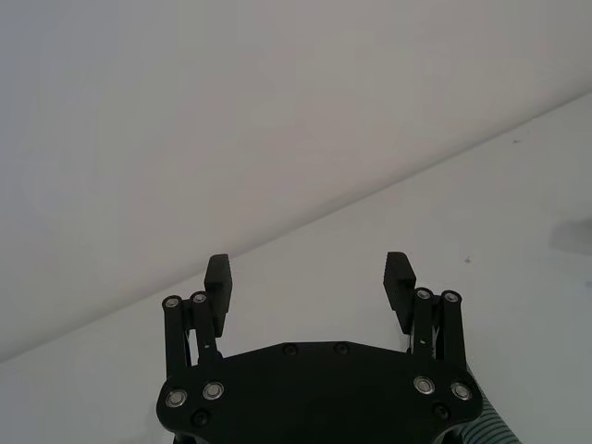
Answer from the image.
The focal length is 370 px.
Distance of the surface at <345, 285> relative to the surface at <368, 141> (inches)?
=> 8.3 inches.
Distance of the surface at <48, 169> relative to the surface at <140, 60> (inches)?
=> 5.0 inches.
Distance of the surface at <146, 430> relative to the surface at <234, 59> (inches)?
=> 12.5 inches.
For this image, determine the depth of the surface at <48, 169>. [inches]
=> 12.7 inches.
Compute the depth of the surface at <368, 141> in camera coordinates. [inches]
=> 18.0 inches.
